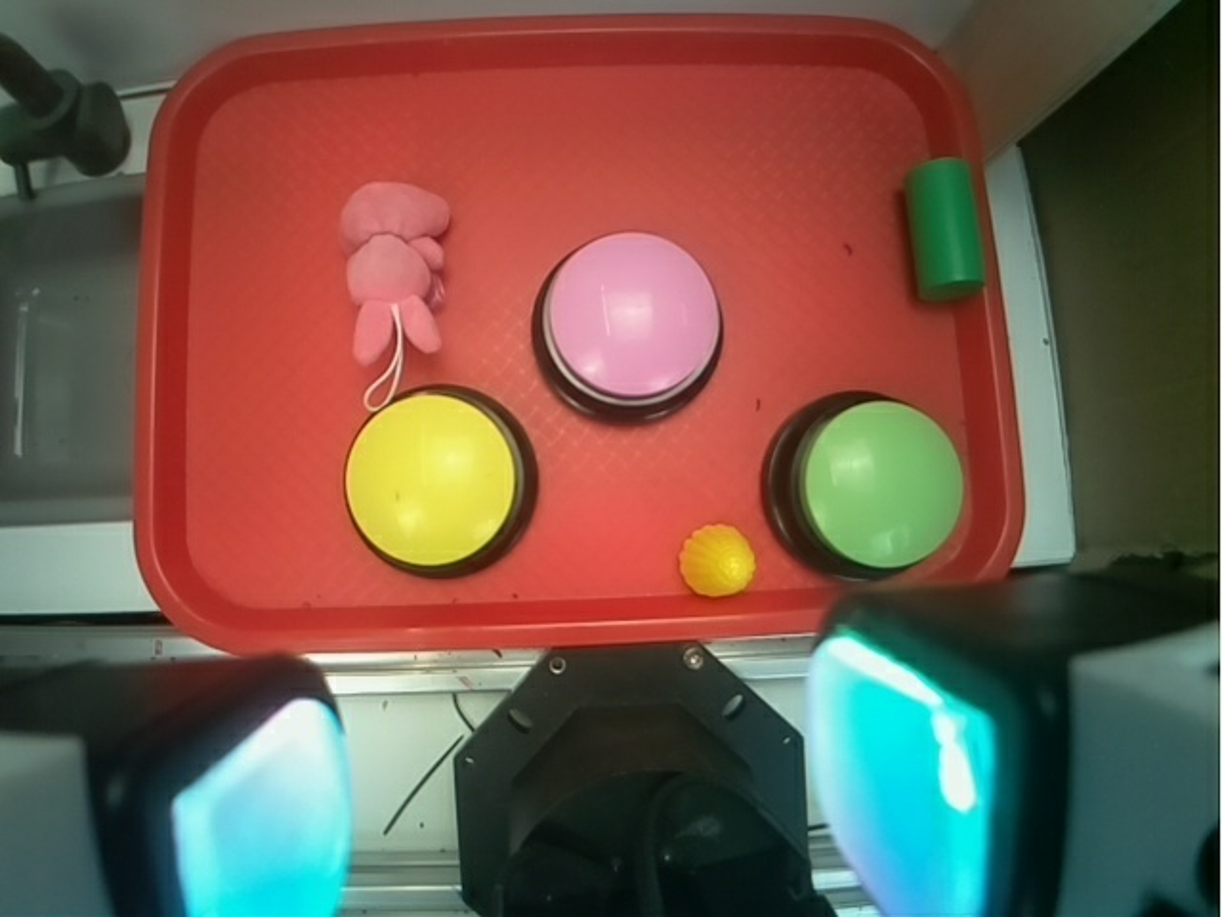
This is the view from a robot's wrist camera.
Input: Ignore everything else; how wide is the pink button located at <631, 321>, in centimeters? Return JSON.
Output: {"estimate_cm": 7.6}
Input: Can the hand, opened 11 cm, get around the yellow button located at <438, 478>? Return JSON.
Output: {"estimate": true}
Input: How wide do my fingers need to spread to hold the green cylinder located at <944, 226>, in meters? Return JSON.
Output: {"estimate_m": 0.030}
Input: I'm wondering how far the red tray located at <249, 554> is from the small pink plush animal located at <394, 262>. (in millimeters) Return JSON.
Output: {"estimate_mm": 147}
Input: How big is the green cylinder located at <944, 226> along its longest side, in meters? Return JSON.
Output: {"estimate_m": 0.065}
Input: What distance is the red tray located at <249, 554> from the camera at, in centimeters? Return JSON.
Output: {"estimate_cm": 28.3}
